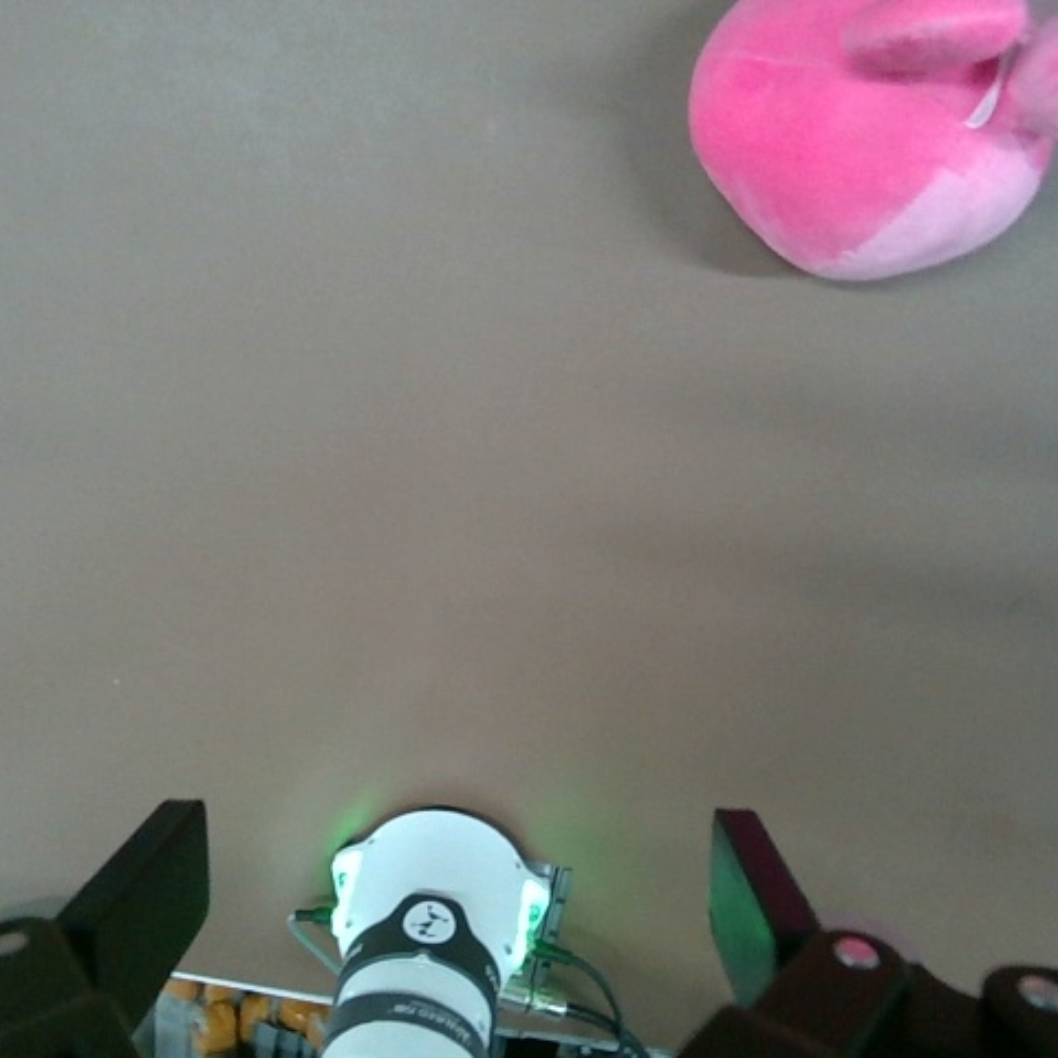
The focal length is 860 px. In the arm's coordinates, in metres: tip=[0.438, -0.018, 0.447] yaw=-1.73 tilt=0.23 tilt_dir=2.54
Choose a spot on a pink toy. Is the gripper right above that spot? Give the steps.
Pink toy: at (876, 133)
Where the gripper would land: (560, 442)
Error right in the picture ≈ 0.146 m
Error up in the picture ≈ 0.165 m
Picture right, in the arm's axes = (cos(yaw), sin(yaw)) = (cos(-1.73), sin(-1.73)) = (-0.159, -0.987)
Picture up, in the arm's axes = (-sin(yaw), cos(yaw)) = (0.987, -0.159)
Move = error right × picture right + error up × picture up = 0.146 × (-0.159, -0.987) + 0.165 × (0.987, -0.159) = (0.140, -0.170) m
Goal = tip + move = (0.438, -0.018) + (0.140, -0.170) = (0.578, -0.188) m
Length of the move = √(0.140² + (-0.170)²) = 0.220 m
Lined up (within 0.02 m)? 0.220 ≥ 0.02, so no
